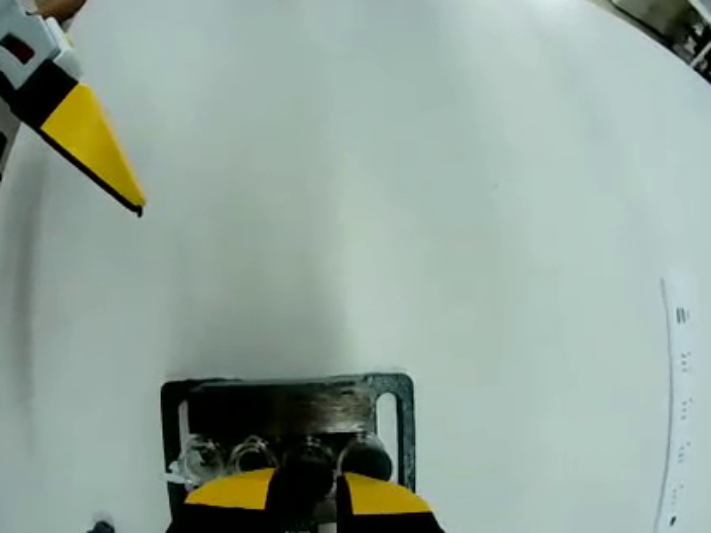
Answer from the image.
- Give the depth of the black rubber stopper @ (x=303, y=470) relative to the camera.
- 4.4 inches or so.
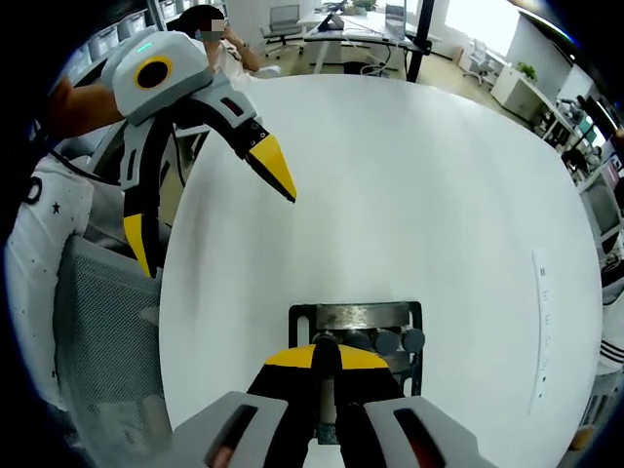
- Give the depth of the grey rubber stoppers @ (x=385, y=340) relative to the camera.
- 5.3 inches or so.
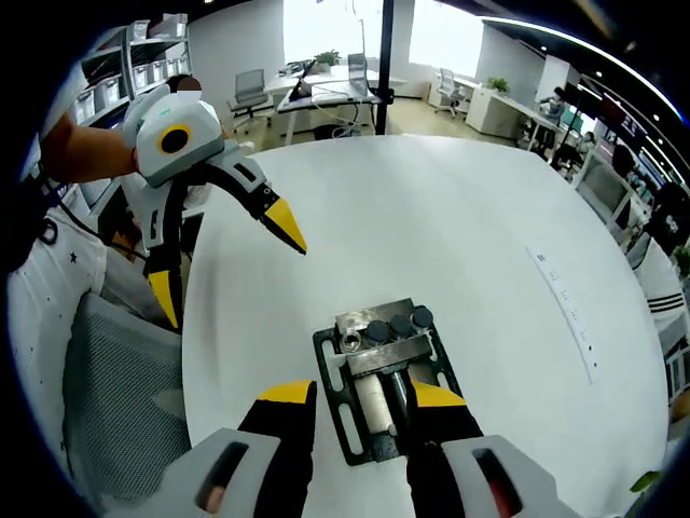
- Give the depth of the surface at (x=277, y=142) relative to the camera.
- 82.9 inches or so.
